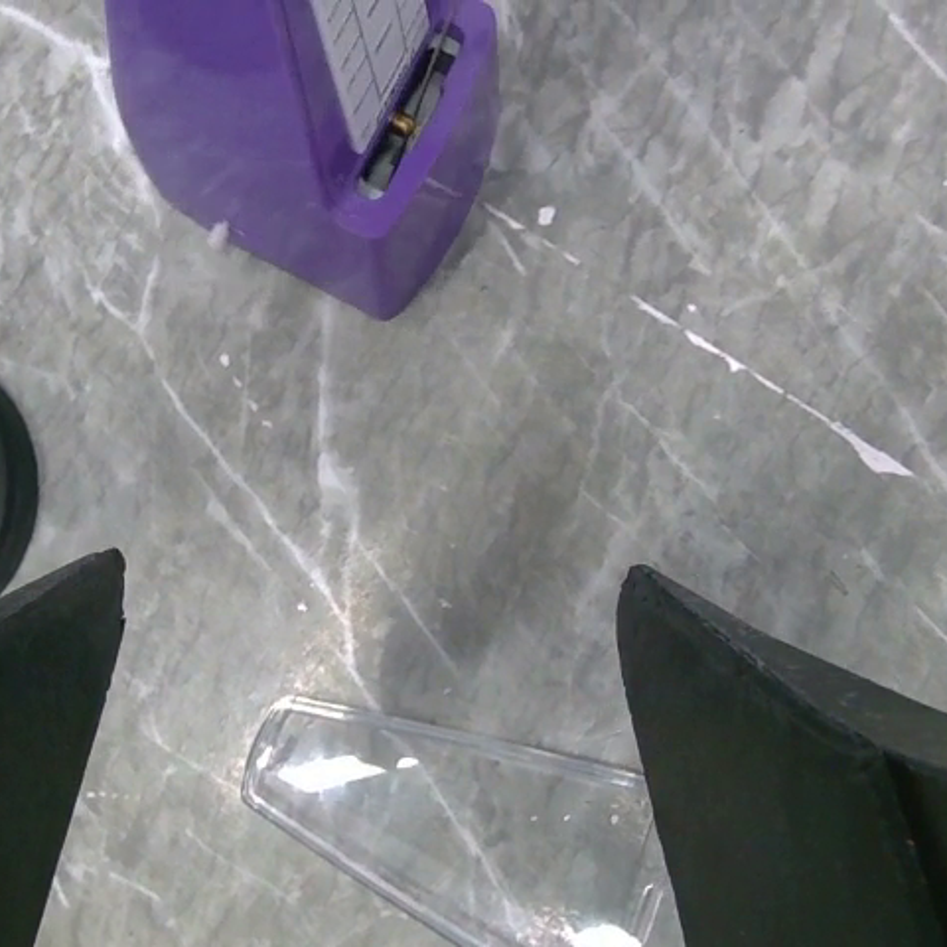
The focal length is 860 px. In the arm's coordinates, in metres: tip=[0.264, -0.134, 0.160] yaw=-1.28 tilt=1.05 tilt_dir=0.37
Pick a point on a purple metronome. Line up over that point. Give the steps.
Purple metronome: pixel (308, 107)
Spot straight below the gripper: (448, 596)
Gap right in the picture ~ -0.026 m
Gap up in the picture ~ 0.120 m
Picture right, in the arm's axes = (cos(yaw), sin(yaw)) = (cos(-1.28), sin(-1.28)) = (0.287, -0.958)
Picture up, in the arm's axes = (-sin(yaw), cos(yaw)) = (0.958, 0.287)
Move = gap right * picture right + gap up * picture up = -0.026 * (0.287, -0.958) + 0.120 * (0.958, 0.287) = (0.107, 0.059) m
Goal = tip + move = (0.264, -0.134) + (0.107, 0.059) = (0.371, -0.075) m
Length of the move = sqrt(0.107**2 + 0.059**2) = 0.122 m
Lined up before the move (within 0.02 m)? 0.122 >= 0.02, so no
